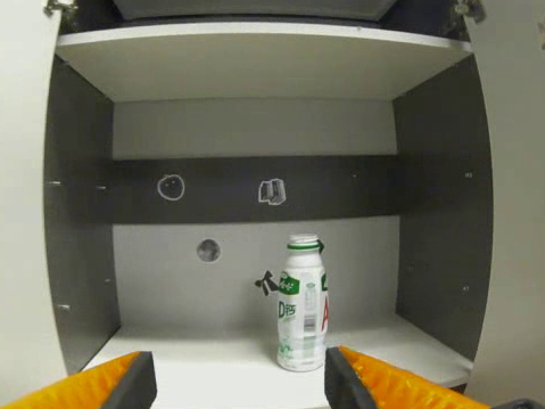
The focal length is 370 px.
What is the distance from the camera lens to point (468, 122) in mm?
404

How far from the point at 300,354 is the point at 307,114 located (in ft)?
1.440

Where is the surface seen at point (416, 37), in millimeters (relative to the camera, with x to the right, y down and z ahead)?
(176, -219, 365)

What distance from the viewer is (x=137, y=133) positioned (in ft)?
1.891

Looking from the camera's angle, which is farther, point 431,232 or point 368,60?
point 431,232

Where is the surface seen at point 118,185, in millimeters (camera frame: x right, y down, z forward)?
(-258, -35, 573)

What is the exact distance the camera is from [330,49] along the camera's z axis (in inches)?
15.47

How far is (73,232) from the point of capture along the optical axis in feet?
1.309

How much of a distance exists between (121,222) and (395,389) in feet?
1.815

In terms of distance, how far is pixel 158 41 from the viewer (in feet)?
1.129

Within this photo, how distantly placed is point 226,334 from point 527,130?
0.549 metres

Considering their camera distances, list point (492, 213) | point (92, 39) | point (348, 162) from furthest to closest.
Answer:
point (348, 162), point (492, 213), point (92, 39)

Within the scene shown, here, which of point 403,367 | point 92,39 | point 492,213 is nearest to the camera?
point 92,39

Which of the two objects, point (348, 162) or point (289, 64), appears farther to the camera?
point (348, 162)

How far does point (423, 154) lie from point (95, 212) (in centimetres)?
51.0

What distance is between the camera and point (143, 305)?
22.97 inches

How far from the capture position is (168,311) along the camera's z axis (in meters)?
0.590

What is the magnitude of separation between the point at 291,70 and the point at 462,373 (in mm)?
509

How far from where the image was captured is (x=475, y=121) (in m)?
0.389

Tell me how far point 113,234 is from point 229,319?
0.260 m

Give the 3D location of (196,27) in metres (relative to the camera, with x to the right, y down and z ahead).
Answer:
(-0.077, -0.210, 0.335)

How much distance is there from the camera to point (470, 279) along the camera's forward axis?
41.1 centimetres

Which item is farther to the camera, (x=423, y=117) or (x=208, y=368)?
(x=423, y=117)
